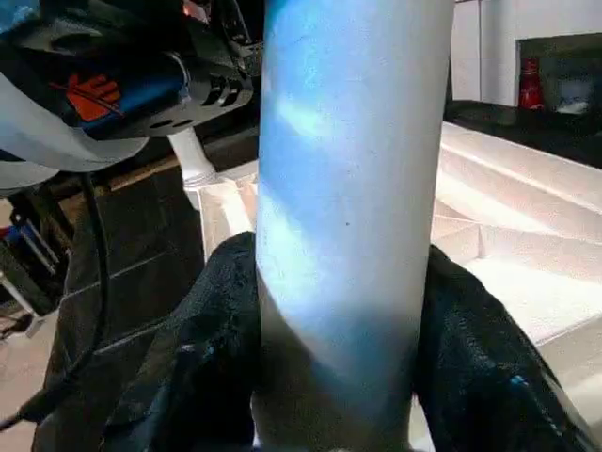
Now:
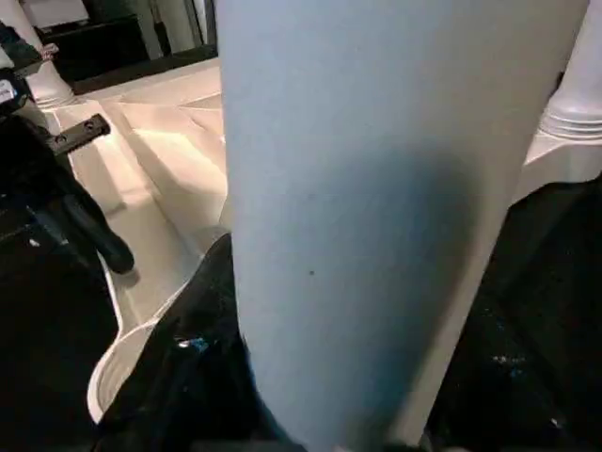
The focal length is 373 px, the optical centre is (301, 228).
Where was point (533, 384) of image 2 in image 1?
on the gripper
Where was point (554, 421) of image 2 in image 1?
on the gripper
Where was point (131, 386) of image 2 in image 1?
on the gripper
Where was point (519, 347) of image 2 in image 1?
on the gripper
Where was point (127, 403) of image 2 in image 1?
on the gripper
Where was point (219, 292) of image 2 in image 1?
on the gripper
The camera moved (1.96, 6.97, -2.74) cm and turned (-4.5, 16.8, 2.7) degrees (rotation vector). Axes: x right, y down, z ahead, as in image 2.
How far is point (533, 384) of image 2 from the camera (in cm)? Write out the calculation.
Same point in image 1: it moves with the camera, so can't triangulate
Depth ≈ 6.3 cm
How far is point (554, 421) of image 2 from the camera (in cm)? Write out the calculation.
Same point in image 1: it moves with the camera, so can't triangulate
Depth ≈ 5.9 cm
